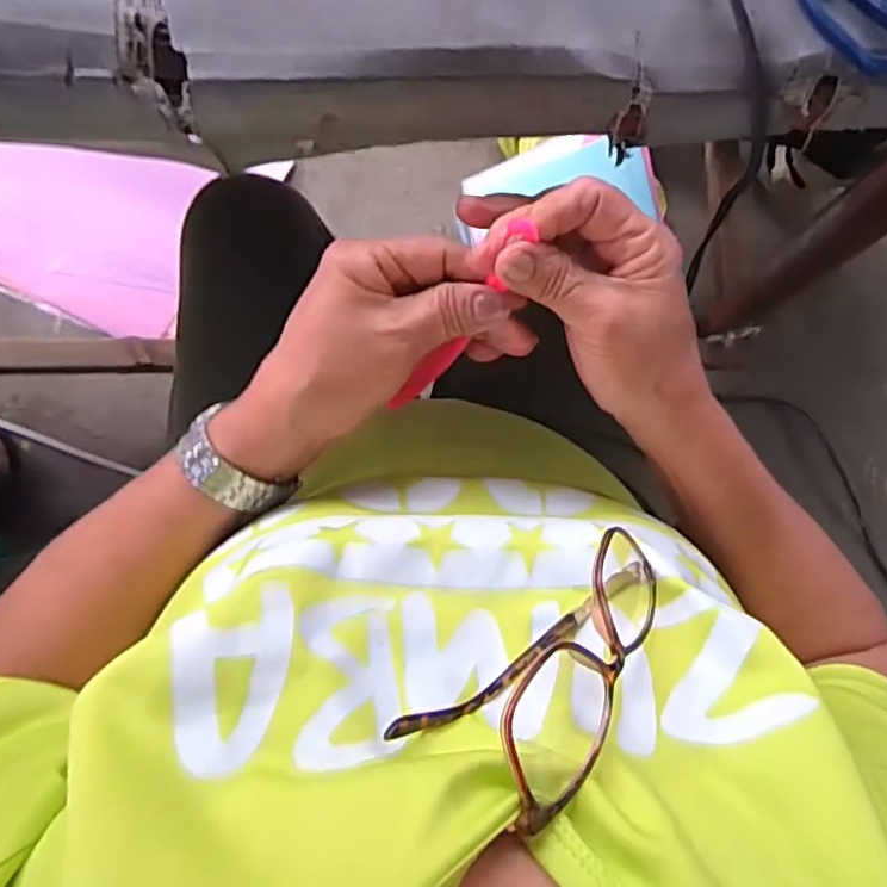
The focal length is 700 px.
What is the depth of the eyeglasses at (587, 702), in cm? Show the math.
Endpoints: (387, 741), (624, 529)
Actual size ≈ 12.5 cm
Apparent size = √((624 - 387)² + (741 - 529)²) = 318 px
Distance from the camera = focal length · actual size / apparent size = 700 · 12.5 / 318 = 27.5 cm
